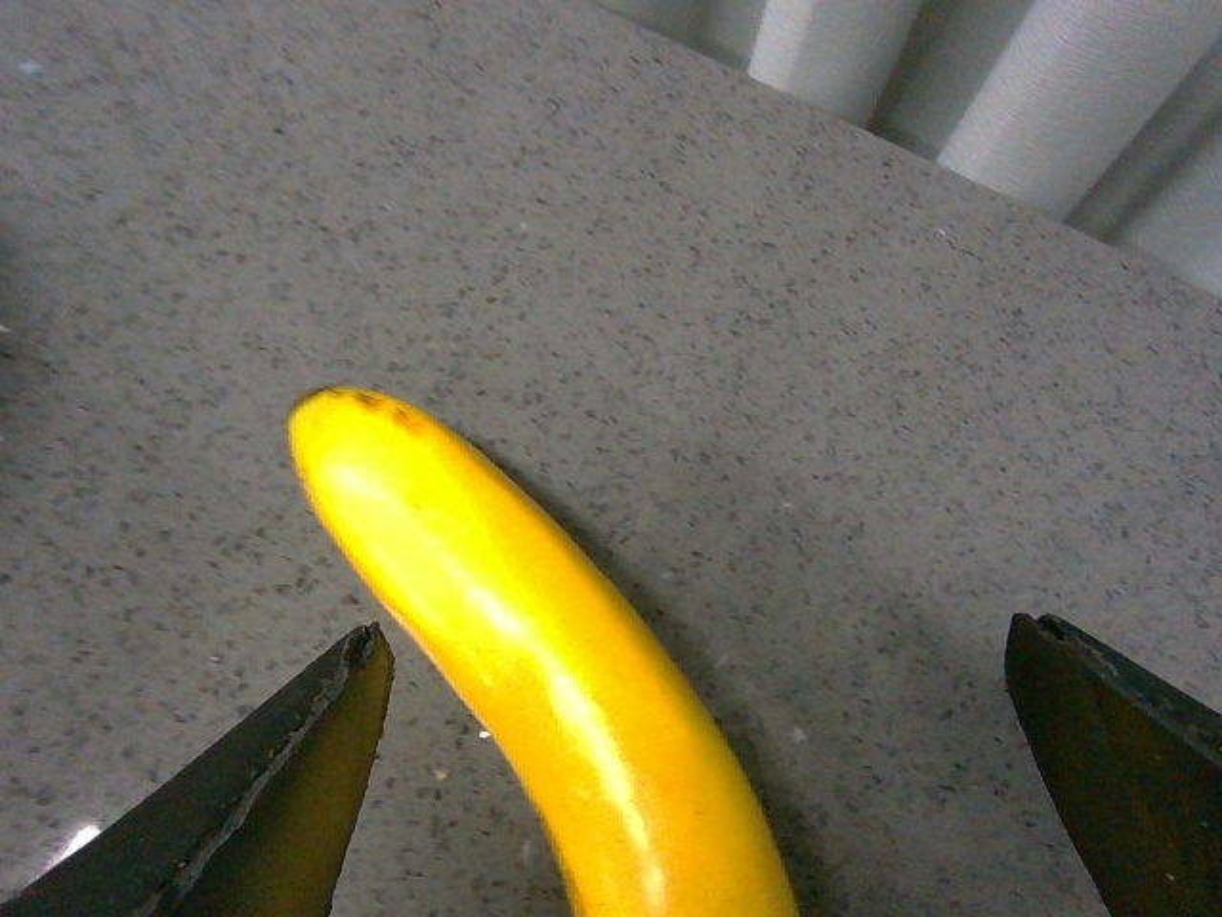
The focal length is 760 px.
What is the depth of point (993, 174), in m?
0.242
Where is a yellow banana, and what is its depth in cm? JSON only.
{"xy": [638, 788], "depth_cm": 12.8}
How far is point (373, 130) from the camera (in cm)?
23.7
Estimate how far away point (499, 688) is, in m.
0.136
